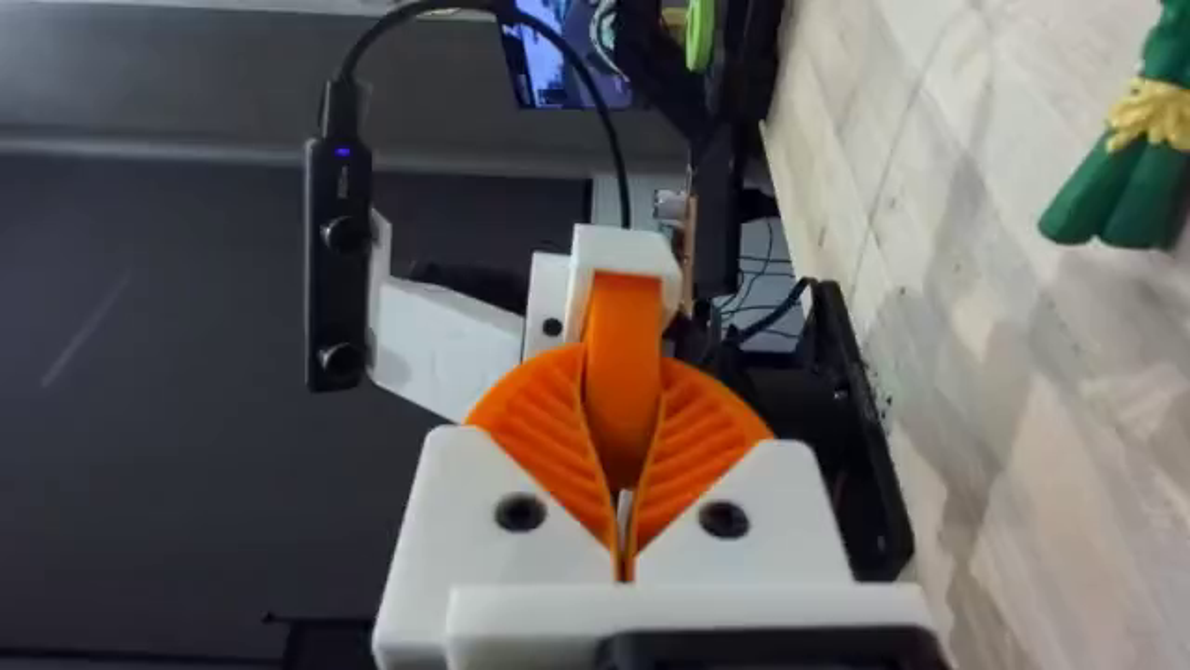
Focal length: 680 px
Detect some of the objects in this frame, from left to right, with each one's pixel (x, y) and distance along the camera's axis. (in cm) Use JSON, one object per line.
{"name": "computer monitor", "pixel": [540, 75], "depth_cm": 164.8}
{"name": "green toy with yellow trim", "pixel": [1127, 192], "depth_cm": 19.0}

